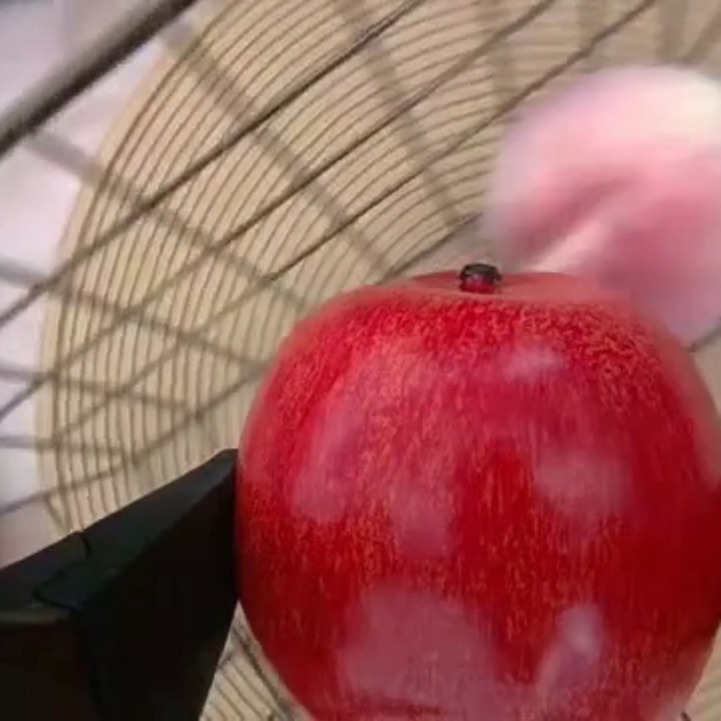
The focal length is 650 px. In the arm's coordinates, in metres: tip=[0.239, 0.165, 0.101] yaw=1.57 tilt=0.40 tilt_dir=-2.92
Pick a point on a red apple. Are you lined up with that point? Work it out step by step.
Red apple: pixel (487, 503)
Going straight down, the gripper lands at: (472, 480)
Error right in the picture ≈ 0.002 m
Error up in the picture ≈ 0.002 m
Picture right, in the arm's axes = (cos(yaw), sin(yaw)) = (cos(1.57), sin(1.57)) = (0.001, 1.000)
Picture up, in the arm's axes = (-sin(yaw), cos(yaw)) = (-1.000, 0.001)
Move = error right × picture right + error up × picture up = 0.002 × (0.001, 1.000) + 0.002 × (-1.000, 0.001) = (-0.002, 0.002) m
Goal = tip + move = (0.239, 0.165) + (-0.002, 0.002) = (0.237, 0.167) m
Length of the move = √((-0.002)² + 0.002²) = 0.003 m
Lined up (within 0.02 m)? 0.003 < 0.02, so yes
